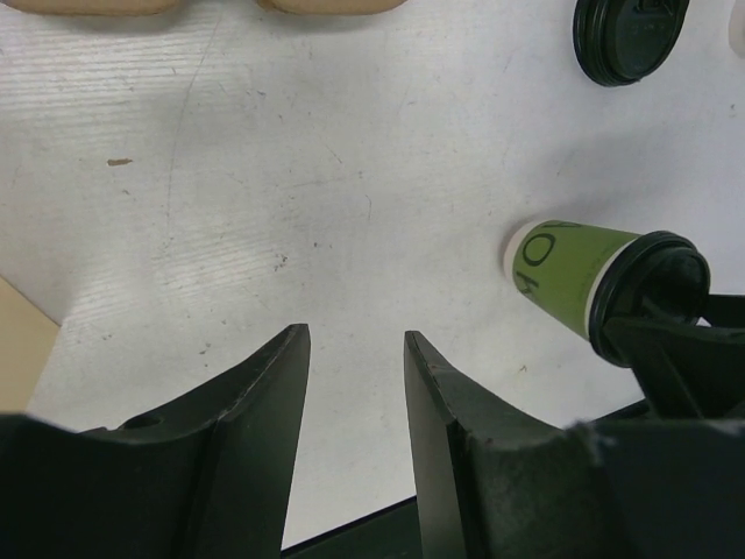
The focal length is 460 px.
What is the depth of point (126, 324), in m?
0.29
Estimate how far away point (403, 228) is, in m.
0.34
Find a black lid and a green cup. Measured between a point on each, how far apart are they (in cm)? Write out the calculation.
Black lid: pixel (624, 37), depth ≈ 32.6 cm
Green cup: pixel (588, 274), depth ≈ 27.8 cm
Difference in the image plane ≈ 17.9 cm
Depth difference = 32.6 − 27.8 = 4.8 cm
Total distance = √(difference in the image plane² + depth difference²) = √(17.9² + 4.8²) = 18.5 cm
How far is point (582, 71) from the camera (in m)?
0.35
